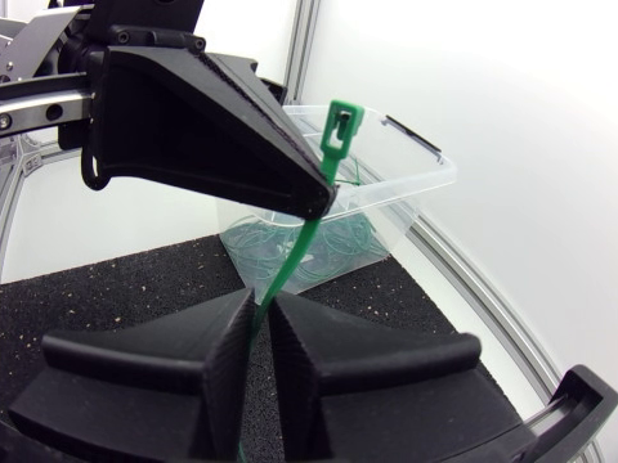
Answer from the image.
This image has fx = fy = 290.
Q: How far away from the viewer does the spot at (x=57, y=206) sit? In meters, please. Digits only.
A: 0.366
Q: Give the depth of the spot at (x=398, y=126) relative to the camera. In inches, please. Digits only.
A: 15.7
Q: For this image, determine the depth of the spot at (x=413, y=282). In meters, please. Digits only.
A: 0.427
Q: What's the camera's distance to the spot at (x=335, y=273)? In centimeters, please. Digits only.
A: 38.4
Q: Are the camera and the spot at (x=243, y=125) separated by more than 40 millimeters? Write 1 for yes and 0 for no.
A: 1
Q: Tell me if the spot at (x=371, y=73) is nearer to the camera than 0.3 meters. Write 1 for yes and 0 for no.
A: 0
